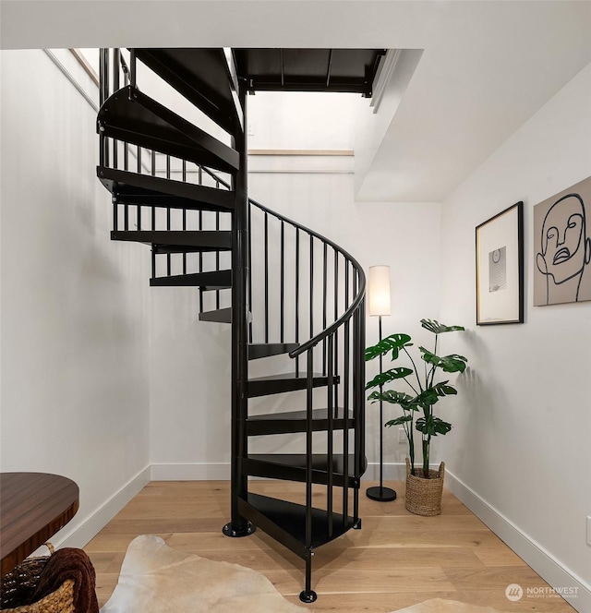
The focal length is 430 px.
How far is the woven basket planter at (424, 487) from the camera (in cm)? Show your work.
Edge pixels: (421, 467), (421, 516)
Physical size ≈ 32.7 cm
Size in pixels = 516 − 467 = 49 px
Depth = focal length × physical size ÷ size in pixels = 430 × 32.7 ÷ 49 = 287.0 cm
